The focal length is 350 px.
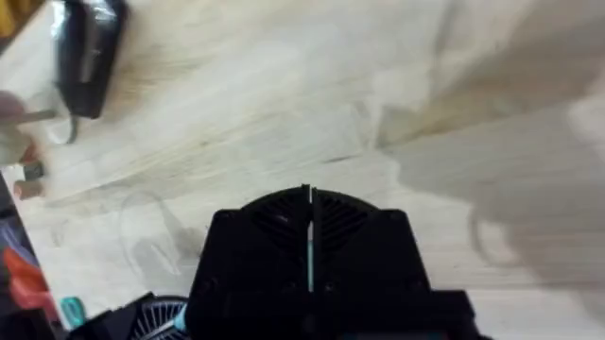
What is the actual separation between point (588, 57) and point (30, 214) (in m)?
0.919

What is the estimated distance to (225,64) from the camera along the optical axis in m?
0.381

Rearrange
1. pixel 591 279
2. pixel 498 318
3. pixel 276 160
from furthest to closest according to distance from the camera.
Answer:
pixel 276 160 > pixel 498 318 > pixel 591 279

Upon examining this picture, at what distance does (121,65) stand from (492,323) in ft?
1.719

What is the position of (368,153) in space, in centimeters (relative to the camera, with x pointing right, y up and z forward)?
(5.7, 1.1, 32.3)

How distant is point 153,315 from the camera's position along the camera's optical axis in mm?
360

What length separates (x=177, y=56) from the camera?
1.357ft

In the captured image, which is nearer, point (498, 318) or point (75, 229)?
point (498, 318)

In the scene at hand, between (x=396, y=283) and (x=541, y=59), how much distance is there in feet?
0.717

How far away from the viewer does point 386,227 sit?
140 mm

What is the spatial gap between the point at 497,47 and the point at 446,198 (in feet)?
0.411

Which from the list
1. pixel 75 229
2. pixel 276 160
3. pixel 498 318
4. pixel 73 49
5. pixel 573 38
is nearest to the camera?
pixel 573 38

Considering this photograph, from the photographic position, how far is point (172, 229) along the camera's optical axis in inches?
19.54

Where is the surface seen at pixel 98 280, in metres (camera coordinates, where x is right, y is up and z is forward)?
(-0.380, -0.212, 0.631)

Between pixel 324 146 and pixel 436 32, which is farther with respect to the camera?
pixel 324 146

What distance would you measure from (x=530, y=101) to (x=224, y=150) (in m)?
0.308

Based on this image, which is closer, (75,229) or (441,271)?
(441,271)

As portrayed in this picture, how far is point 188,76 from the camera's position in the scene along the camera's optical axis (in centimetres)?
41.2

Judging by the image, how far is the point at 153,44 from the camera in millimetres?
428

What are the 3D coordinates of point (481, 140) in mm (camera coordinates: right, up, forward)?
(139, 20, 274)

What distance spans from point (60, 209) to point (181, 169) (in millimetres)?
364

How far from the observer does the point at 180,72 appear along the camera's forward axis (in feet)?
1.370

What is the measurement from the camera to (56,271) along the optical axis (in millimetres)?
709
